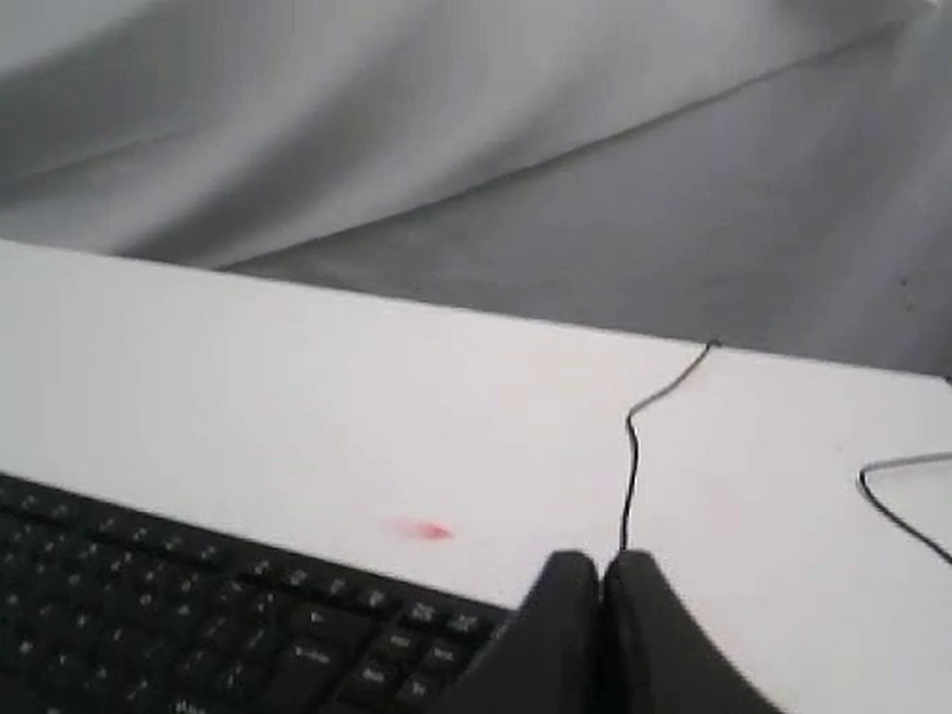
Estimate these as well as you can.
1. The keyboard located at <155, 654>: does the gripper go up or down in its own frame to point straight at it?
down
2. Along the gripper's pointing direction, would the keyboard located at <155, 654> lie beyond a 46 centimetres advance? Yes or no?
no
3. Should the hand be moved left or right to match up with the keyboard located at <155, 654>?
left
